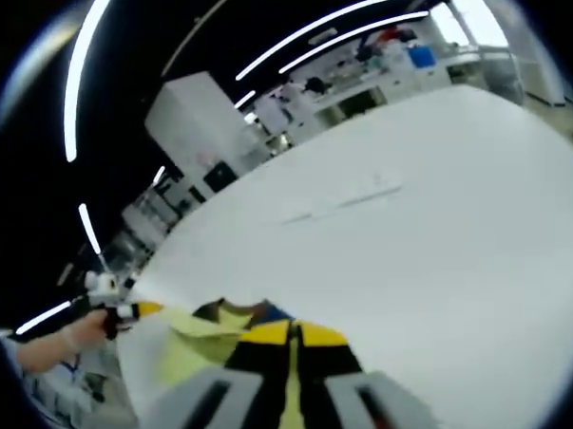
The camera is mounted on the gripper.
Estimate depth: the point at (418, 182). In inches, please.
10.1 in
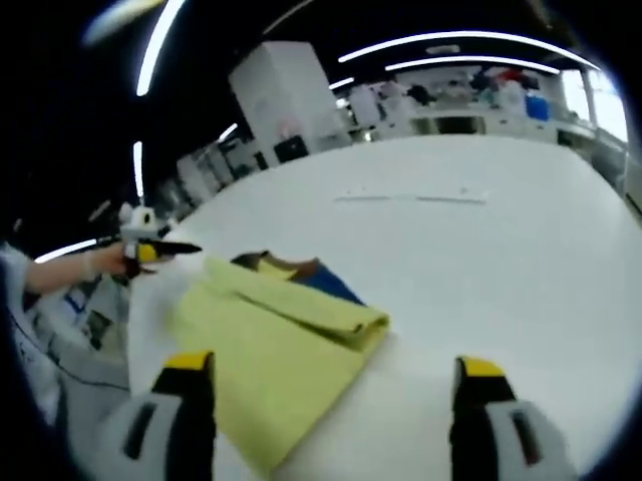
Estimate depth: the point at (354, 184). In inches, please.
18.6 in
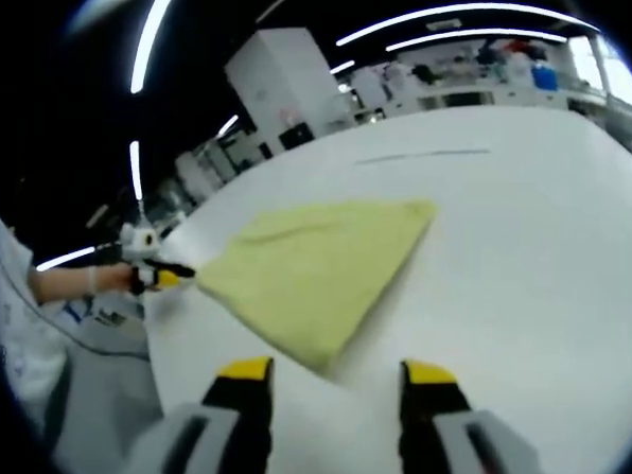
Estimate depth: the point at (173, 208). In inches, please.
185.8 in
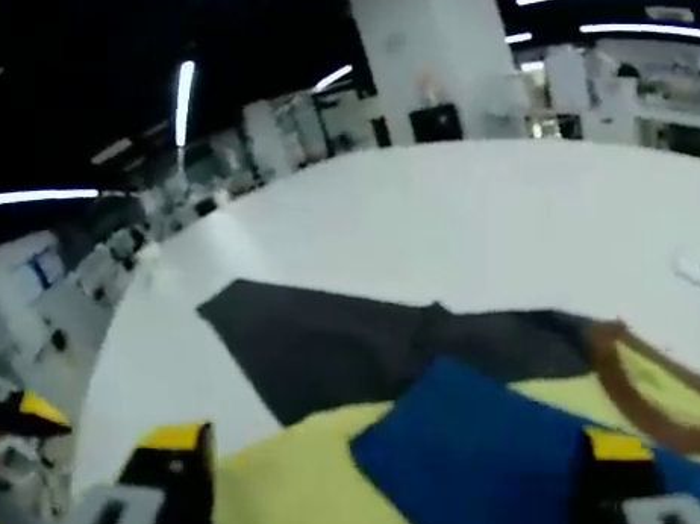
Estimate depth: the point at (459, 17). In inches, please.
75.4 in
